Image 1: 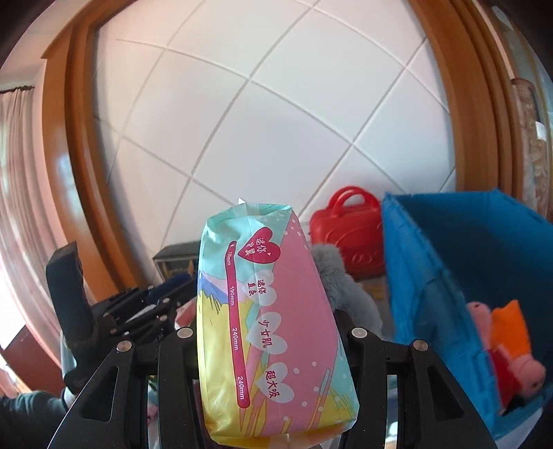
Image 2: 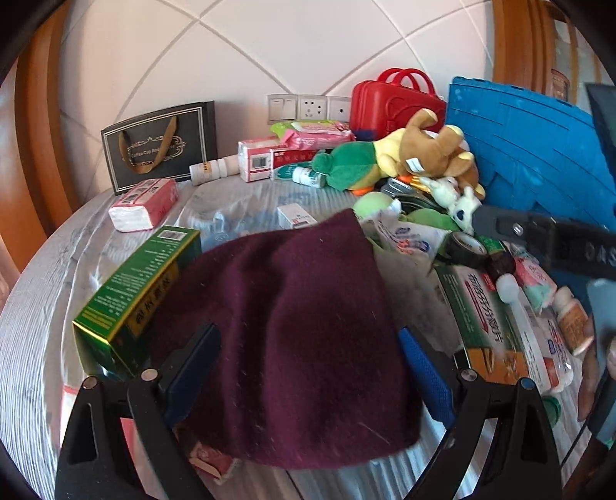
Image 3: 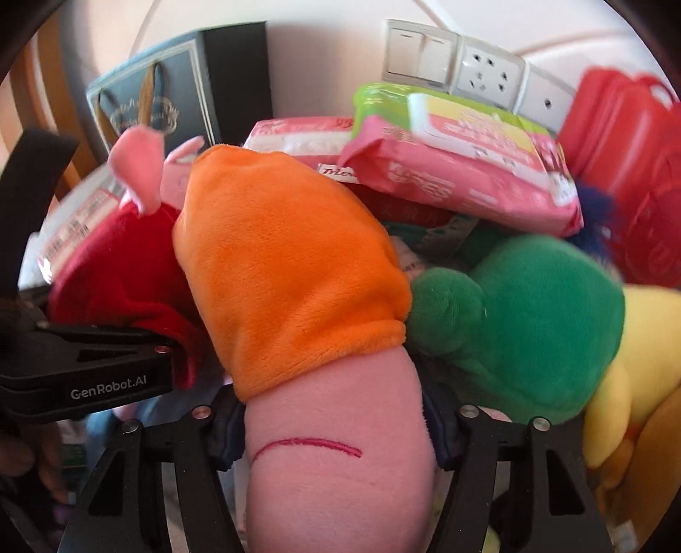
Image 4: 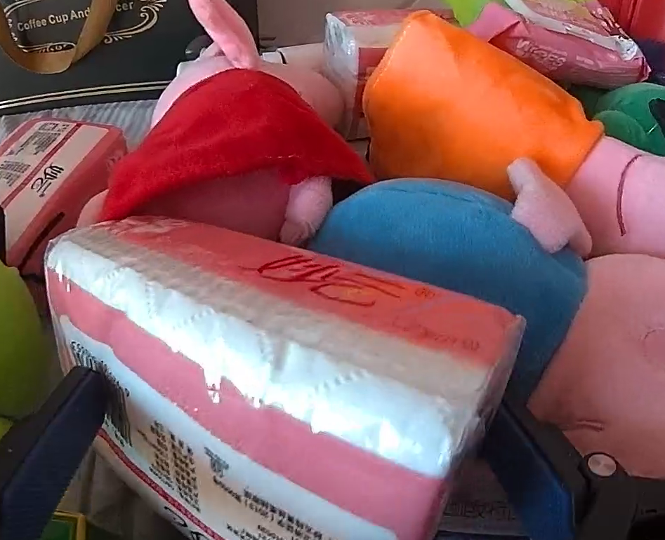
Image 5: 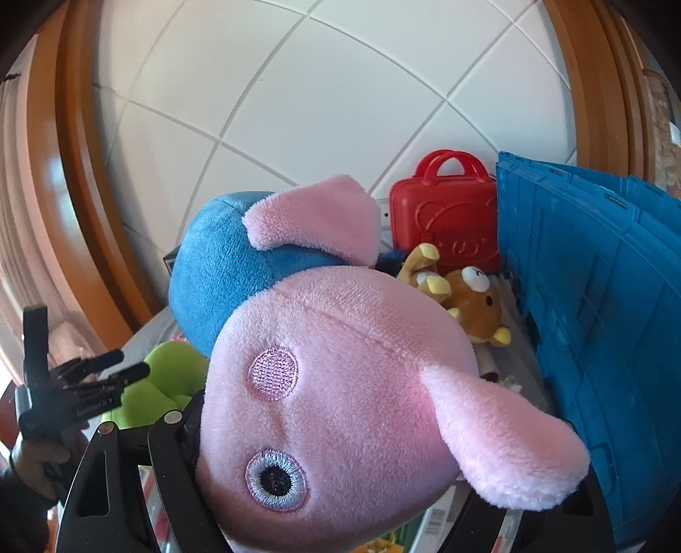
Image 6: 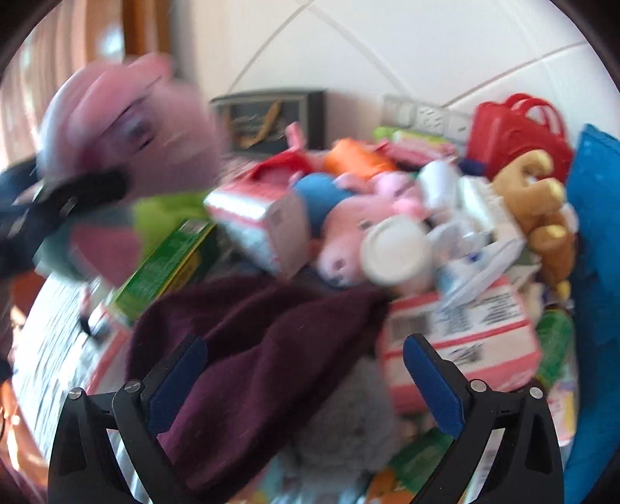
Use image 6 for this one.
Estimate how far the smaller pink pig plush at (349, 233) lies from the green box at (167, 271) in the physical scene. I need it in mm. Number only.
186
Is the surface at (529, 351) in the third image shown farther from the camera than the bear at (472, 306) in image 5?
No
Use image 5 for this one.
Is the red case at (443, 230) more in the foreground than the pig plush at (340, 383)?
No
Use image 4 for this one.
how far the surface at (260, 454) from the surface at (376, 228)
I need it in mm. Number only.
70
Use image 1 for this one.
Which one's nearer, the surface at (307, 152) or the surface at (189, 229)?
surface at (307, 152)
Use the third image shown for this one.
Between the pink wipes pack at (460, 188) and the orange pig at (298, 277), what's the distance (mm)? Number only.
89
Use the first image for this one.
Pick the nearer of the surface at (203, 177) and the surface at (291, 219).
surface at (291, 219)
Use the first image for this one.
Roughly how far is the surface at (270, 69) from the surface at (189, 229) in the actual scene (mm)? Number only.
702
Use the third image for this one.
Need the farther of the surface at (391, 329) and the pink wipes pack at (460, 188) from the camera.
pink wipes pack at (460, 188)
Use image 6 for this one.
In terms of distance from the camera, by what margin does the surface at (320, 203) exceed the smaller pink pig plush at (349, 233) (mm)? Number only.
46
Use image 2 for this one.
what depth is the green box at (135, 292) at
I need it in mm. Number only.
149
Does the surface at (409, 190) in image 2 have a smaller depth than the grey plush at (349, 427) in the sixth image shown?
No
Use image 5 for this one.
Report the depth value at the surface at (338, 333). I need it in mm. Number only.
66
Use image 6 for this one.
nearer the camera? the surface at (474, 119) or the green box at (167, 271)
green box at (167, 271)
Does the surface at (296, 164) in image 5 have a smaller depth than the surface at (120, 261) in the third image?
No
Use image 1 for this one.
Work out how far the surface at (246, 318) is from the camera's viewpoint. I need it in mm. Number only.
76
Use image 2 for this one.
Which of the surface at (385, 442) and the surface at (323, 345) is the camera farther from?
surface at (323, 345)
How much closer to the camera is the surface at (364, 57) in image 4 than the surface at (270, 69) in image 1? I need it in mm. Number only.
338
